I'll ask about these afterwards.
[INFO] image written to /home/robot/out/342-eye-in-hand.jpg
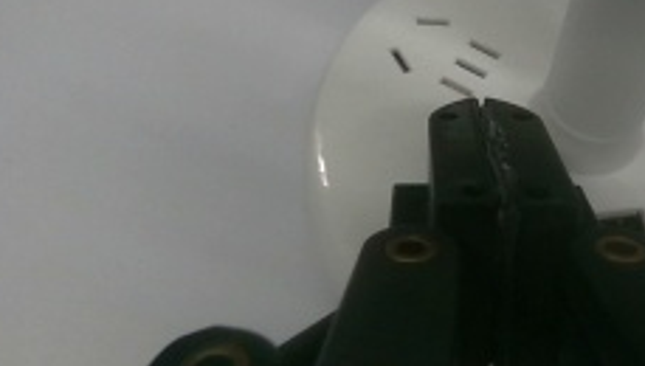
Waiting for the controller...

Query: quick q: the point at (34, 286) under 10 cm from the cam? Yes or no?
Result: no
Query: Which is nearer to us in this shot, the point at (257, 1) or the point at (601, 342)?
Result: point at (601, 342)
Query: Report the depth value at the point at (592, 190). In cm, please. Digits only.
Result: 11.7
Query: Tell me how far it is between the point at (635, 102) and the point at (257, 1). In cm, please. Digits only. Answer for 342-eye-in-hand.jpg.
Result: 12.3
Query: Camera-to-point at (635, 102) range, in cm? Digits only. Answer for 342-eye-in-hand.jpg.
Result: 10.1
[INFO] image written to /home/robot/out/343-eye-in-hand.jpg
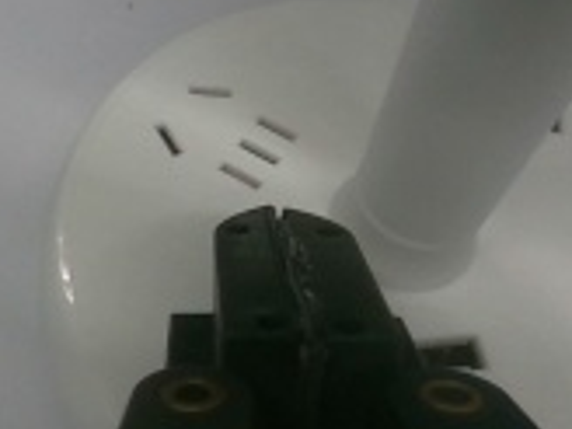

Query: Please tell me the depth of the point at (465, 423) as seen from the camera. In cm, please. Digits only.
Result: 6.9
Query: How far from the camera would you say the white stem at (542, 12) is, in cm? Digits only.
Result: 8.2
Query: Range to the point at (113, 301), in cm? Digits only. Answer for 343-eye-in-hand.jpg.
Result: 11.4
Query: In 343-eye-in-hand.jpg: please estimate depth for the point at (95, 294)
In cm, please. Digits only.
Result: 11.5
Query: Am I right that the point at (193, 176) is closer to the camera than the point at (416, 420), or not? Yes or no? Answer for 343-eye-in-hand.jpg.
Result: no
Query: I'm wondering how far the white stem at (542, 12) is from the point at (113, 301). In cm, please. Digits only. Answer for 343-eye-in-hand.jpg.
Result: 7.1
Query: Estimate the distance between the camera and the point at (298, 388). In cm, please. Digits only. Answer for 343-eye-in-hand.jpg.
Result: 7.4
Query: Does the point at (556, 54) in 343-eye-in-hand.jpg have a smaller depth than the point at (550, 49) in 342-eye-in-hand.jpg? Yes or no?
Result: yes
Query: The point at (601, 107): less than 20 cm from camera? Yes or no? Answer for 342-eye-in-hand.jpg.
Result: yes
